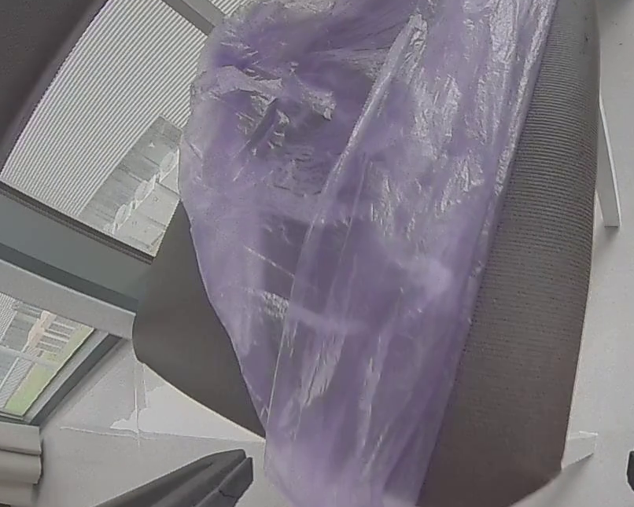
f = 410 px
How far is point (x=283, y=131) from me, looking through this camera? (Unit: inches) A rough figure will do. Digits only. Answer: 10
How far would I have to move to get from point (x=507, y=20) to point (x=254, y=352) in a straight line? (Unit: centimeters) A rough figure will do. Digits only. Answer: 21
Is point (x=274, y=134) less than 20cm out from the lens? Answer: No
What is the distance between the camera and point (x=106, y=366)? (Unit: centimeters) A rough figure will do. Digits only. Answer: 153
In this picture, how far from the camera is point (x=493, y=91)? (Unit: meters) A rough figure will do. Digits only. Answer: 0.17
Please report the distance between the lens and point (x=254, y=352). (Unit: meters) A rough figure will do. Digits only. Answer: 0.19
